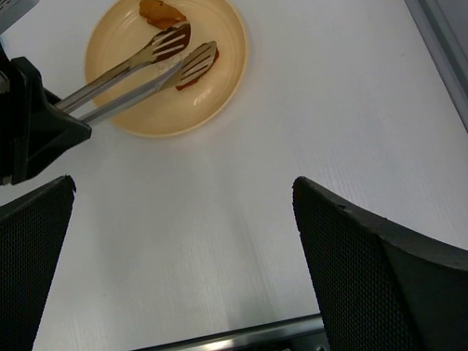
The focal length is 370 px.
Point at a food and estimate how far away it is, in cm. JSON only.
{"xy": [158, 13], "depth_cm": 45.3}
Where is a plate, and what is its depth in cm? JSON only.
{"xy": [171, 113], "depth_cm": 43.3}
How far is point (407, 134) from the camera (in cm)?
37.5
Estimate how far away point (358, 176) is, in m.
0.375
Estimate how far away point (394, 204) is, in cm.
36.2
